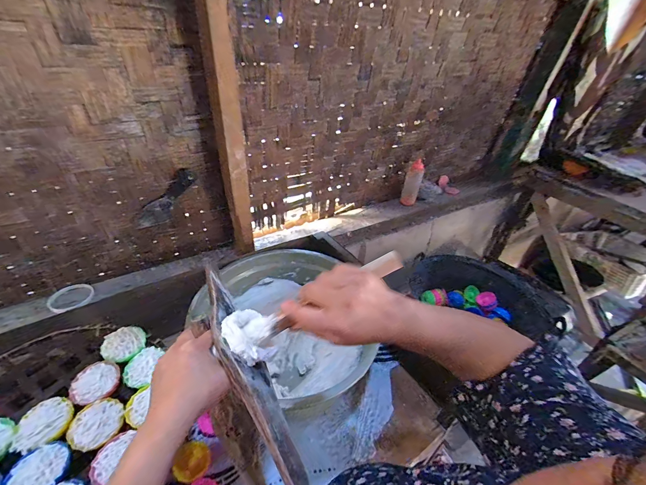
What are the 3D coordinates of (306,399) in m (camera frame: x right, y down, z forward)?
(-0.028, 0.269, 0.500)

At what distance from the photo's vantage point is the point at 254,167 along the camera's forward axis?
0.834 meters

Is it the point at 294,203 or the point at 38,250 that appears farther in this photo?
the point at 294,203

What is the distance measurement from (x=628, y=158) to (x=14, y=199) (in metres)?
2.295

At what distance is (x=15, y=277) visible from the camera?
67.5 centimetres

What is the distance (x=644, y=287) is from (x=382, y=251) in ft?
4.367

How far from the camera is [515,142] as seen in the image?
1.378 meters

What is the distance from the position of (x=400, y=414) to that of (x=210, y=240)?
0.681 meters

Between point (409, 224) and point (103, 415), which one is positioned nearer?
point (103, 415)

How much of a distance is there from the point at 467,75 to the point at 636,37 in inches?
34.99

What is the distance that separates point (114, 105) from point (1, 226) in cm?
34.9

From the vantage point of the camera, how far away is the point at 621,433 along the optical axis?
0.716ft

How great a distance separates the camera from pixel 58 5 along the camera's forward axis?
463 mm

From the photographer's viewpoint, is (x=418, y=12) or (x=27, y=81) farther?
(x=418, y=12)

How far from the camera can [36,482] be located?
341 mm

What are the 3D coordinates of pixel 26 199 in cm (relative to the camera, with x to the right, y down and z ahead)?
(-59.9, -8.7, 59.1)

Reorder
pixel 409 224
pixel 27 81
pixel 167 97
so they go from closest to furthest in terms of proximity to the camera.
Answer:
pixel 27 81, pixel 167 97, pixel 409 224

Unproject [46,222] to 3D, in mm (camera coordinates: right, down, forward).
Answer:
(-602, -44, 635)

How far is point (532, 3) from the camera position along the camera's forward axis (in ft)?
2.859

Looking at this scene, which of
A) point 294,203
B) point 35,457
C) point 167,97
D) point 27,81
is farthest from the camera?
point 294,203

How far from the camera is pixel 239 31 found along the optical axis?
0.624 meters

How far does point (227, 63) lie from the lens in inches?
22.02

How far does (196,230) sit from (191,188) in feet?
0.445
